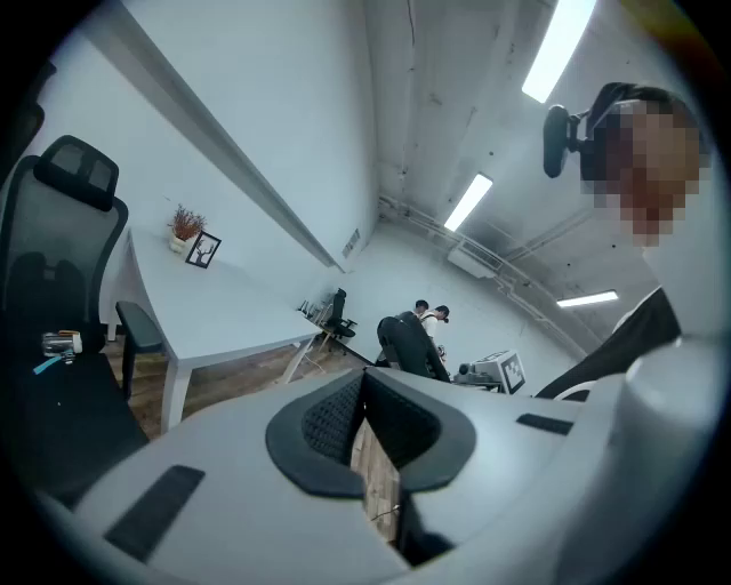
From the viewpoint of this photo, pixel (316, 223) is 1.86 m away.
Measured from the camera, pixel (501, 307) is 3.25 m away.
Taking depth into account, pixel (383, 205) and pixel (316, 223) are 1.89 m apart.
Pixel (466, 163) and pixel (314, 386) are 2.68 m apart.
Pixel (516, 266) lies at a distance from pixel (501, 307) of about 1.00 m.
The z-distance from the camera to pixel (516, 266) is 2.74 m.
